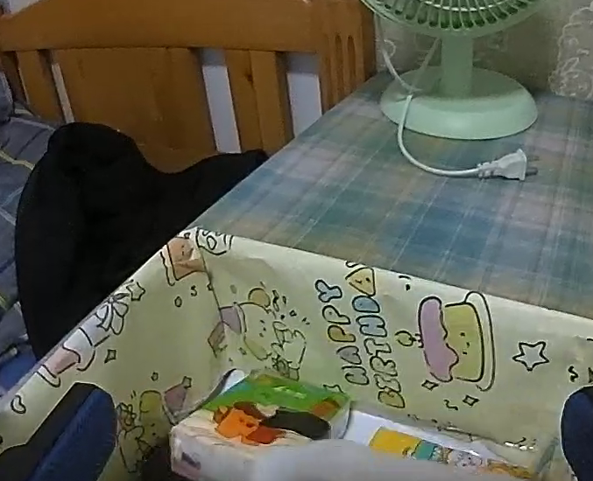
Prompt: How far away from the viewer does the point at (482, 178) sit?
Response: Roughly 44.0 cm.

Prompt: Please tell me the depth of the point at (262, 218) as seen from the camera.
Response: Roughly 42.2 cm.

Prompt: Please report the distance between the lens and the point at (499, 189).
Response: Roughly 42.6 cm.

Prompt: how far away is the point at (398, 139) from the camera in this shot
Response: Roughly 51.0 cm.

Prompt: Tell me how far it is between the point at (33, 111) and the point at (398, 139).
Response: Roughly 95.2 cm.

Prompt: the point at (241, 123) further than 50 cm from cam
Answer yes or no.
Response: Yes.

